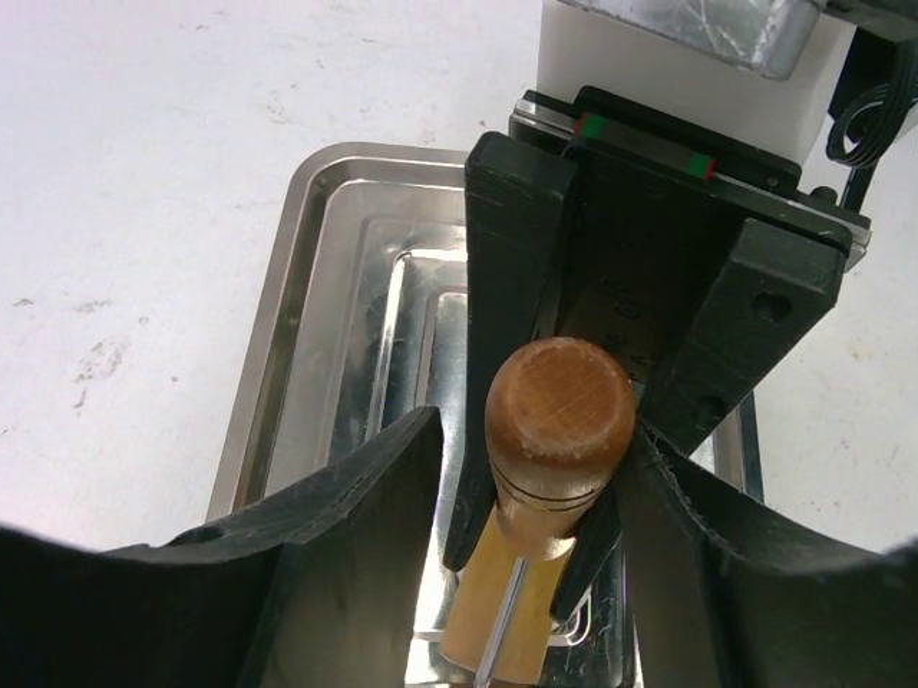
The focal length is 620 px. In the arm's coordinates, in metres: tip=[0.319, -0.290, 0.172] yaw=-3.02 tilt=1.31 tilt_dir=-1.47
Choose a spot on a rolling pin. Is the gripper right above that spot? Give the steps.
Rolling pin: pixel (558, 404)
Where the gripper would land: (527, 422)
Error right in the image ≈ 0.003 m
Error up in the image ≈ -0.008 m (measured in the arm's xy plane; from this camera angle, the point appears above the landing spot)
Image right, in the arm's axes = (cos(yaw), sin(yaw)) = (cos(-3.02), sin(-3.02)) = (-0.993, -0.121)
Image up, in the arm's axes = (-sin(yaw), cos(yaw)) = (0.121, -0.993)
Move = error right × image right + error up × image up = 0.003 × (-0.993, -0.121) + (-0.008) × (0.121, -0.993) = (-0.004, 0.008) m
Target = tip + move = (0.319, -0.290) + (-0.004, 0.008) = (0.315, -0.282) m
Distance to move = √((-0.004)² + 0.008²) = 0.009 m
Lined up (within 0.02 m)? 0.009 < 0.02, so yes
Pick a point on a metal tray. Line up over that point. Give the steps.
Metal tray: pixel (356, 359)
Where the gripper would land: (527, 422)
Error right in the image ≈ -0.081 m
Error up in the image ≈ 0.083 m
Image right, in the arm's axes = (cos(yaw), sin(yaw)) = (cos(-3.02), sin(-3.02)) = (-0.993, -0.121)
Image up, in the arm's axes = (-sin(yaw), cos(yaw)) = (0.121, -0.993)
Move = error right × image right + error up × image up = -0.081 × (-0.993, -0.121) + 0.083 × (0.121, -0.993) = (0.090, -0.073) m
Target = tip + move = (0.319, -0.290) + (0.090, -0.073) = (0.409, -0.363) m
Distance to move = √(0.090² + (-0.073)²) = 0.116 m
Already lined up (within 0.02 m)? 0.116 ≥ 0.02, so no
